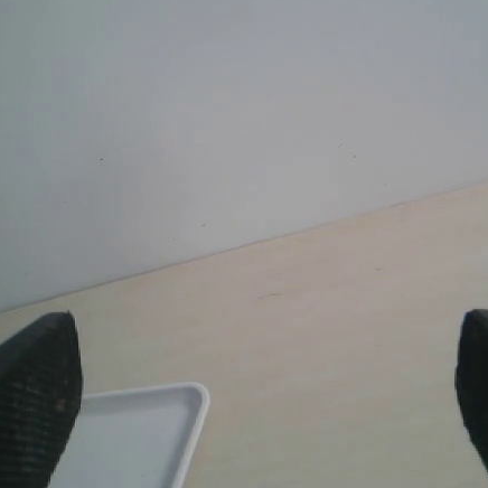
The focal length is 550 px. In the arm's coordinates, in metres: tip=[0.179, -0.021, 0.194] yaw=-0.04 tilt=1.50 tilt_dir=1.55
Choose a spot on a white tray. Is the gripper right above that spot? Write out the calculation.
White tray: at (133, 438)
Where the gripper would land: below the image
Error right in the image ≈ -0.178 m
Error up in the image ≈ 0.232 m
Image right, in the arm's axes = (cos(yaw), sin(yaw)) = (cos(-0.04), sin(-0.04)) = (0.999, -0.040)
Image up, in the arm's axes = (-sin(yaw), cos(yaw)) = (0.040, 0.999)
Move = error right * image right + error up * image up = -0.178 * (0.999, -0.040) + 0.232 * (0.040, 0.999) = (-0.169, 0.239) m
Target = tip + move = (0.179, -0.021) + (-0.169, 0.239) = (0.010, 0.218) m
Distance to move = sqrt((-0.169)^2 + 0.239^2) = 0.293 m
Lined up (within 0.02 m)? 0.293 >= 0.02, so no
